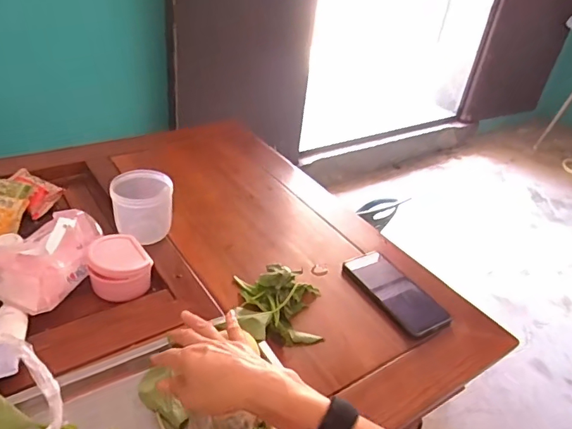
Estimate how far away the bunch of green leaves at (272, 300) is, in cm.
63.9
